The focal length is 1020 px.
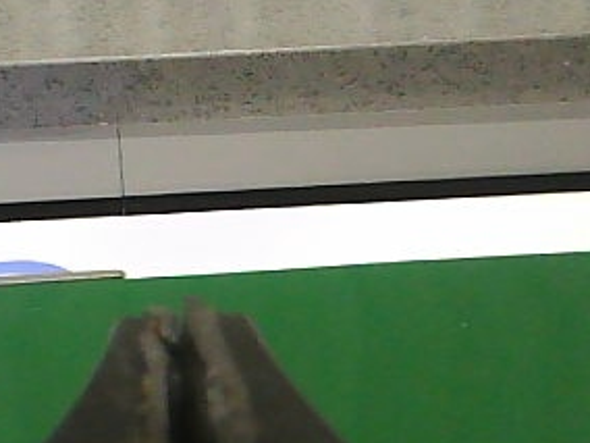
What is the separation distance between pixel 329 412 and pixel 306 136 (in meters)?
0.286

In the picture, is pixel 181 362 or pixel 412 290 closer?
pixel 181 362

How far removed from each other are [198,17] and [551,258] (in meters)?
0.287

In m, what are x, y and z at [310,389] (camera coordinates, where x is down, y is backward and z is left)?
(0.053, -0.328, -0.004)

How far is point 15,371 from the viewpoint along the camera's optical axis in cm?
33.4

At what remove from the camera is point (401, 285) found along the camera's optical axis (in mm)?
382

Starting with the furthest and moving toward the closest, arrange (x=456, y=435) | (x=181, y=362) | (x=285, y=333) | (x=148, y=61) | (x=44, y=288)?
(x=148, y=61) > (x=44, y=288) > (x=285, y=333) > (x=456, y=435) > (x=181, y=362)

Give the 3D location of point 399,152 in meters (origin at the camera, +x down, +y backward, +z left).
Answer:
(-0.040, -0.597, -0.060)

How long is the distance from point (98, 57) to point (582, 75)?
264 millimetres

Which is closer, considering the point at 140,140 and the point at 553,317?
the point at 553,317

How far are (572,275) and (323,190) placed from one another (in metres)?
0.232

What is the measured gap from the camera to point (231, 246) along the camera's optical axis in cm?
54.9

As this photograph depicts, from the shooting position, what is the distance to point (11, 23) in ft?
1.963

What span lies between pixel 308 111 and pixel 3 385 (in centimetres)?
28.5

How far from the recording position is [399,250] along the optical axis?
0.547 meters

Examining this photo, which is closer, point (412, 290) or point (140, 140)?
point (412, 290)

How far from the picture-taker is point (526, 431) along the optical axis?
0.313 m

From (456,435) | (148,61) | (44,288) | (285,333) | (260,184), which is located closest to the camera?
(456,435)

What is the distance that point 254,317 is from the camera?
14.27 inches

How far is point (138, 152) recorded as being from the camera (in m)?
0.576

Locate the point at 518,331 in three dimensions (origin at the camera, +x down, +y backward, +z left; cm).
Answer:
(3.6, -35.8, -7.4)

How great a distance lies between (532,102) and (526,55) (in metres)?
0.030

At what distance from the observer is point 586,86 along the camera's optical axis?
57.9 cm
